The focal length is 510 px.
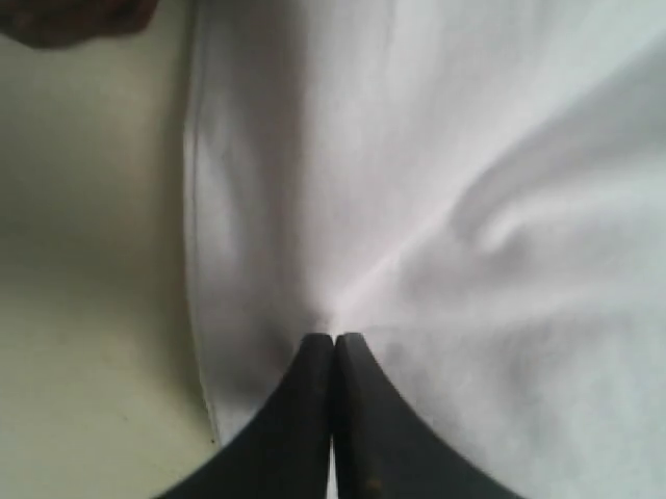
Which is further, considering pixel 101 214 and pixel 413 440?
pixel 101 214

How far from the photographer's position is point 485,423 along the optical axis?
132 mm

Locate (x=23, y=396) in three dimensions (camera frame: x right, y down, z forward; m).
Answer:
(-0.083, 0.045, 0.141)

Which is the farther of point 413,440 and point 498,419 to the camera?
point 498,419

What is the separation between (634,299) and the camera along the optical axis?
0.122 meters

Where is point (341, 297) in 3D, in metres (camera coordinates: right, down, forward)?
(0.003, 0.017, 0.129)

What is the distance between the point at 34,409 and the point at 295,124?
0.347 ft

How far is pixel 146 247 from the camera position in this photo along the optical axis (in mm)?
130

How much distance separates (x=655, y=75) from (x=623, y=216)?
0.032 meters

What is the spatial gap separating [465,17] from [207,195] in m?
0.072

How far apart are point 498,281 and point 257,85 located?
74mm

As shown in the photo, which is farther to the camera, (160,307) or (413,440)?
(160,307)

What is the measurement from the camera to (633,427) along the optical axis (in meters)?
0.127

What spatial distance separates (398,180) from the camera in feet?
0.400

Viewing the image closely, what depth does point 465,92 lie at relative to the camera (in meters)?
0.118

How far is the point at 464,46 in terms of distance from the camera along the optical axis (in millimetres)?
116

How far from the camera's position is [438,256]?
0.412ft
